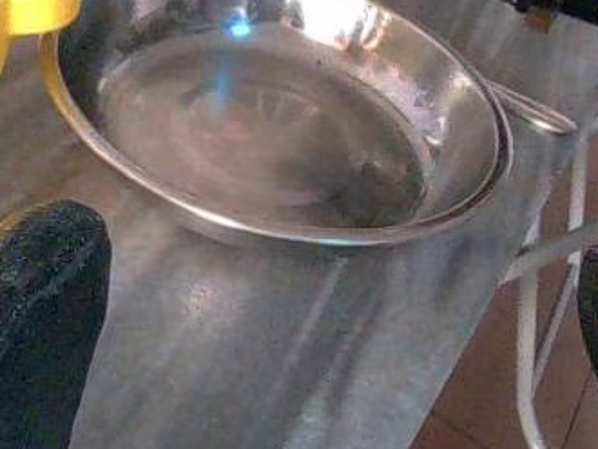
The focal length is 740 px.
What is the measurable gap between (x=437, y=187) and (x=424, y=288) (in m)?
0.047

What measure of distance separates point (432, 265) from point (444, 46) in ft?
0.336

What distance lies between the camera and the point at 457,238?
10.36 inches

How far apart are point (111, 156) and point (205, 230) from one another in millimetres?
33

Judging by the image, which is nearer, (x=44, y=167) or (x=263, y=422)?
(x=263, y=422)

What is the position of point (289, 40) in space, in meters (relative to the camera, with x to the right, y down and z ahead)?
(-0.004, -0.078, 0.308)

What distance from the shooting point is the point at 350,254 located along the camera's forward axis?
0.710 feet

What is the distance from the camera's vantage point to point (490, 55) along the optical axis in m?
0.373

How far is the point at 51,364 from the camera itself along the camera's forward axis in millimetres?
78

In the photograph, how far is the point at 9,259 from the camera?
3.10 inches

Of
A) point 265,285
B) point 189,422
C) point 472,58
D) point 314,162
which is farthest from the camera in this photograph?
point 472,58

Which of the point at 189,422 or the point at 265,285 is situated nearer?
the point at 189,422

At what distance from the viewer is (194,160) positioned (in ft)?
0.814

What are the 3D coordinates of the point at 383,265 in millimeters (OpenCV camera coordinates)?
(28, 13, 243)

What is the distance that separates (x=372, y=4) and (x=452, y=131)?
0.218 ft

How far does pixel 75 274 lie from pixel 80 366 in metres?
0.013

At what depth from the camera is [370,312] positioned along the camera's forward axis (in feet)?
0.743

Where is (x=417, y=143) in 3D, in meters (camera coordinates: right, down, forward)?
(0.047, -0.032, 0.289)

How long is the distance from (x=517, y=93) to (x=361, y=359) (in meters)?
0.194

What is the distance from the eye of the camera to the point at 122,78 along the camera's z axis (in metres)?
0.257

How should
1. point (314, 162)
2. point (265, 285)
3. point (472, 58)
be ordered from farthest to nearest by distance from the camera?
1. point (472, 58)
2. point (314, 162)
3. point (265, 285)

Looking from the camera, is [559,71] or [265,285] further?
[559,71]

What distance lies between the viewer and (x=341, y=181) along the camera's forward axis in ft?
0.870
